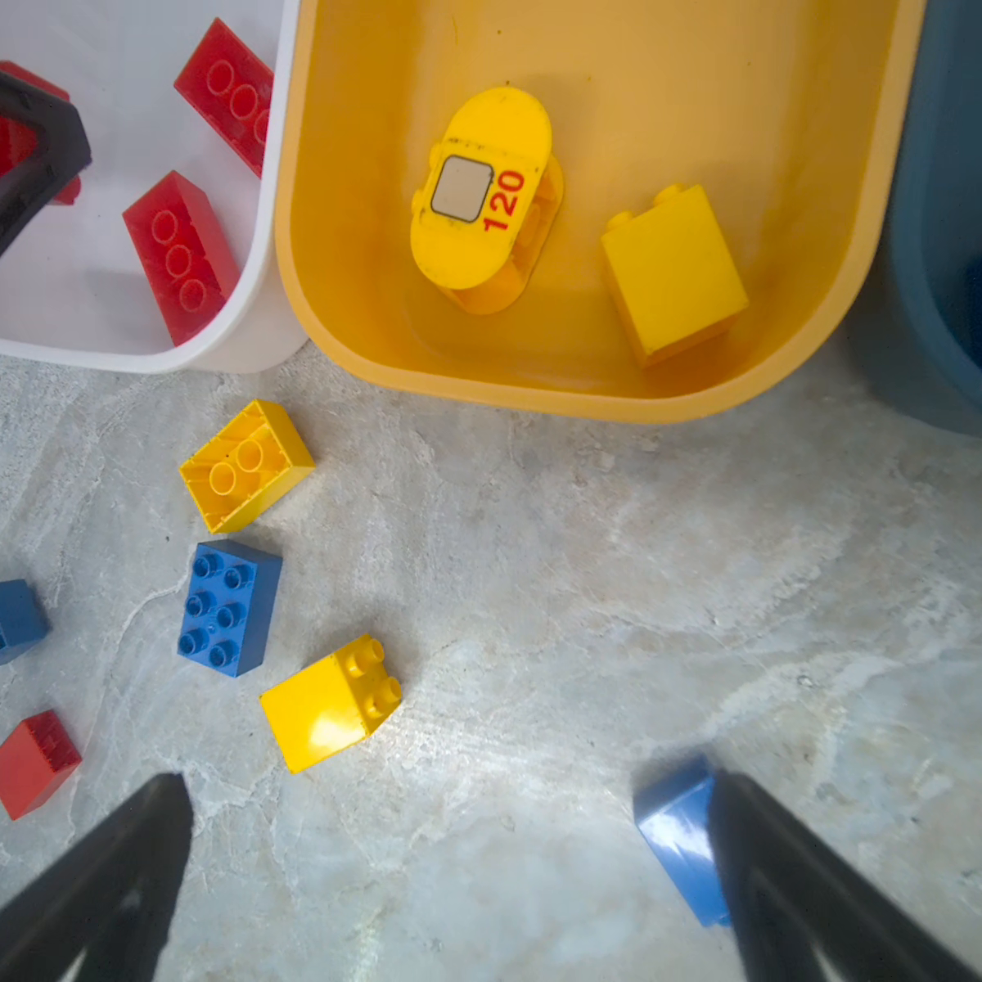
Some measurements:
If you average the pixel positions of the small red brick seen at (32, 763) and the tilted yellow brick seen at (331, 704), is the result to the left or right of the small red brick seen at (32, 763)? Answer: right
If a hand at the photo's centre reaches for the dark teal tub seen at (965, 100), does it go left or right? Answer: right
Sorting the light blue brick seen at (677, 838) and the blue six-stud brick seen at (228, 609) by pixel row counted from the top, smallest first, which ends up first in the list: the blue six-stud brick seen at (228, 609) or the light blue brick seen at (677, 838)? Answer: the blue six-stud brick
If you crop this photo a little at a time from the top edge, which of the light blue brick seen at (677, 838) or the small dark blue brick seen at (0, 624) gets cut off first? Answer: the small dark blue brick
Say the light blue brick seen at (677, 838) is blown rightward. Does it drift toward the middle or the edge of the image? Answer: the edge
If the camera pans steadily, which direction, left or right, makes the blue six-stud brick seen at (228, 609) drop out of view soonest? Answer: right
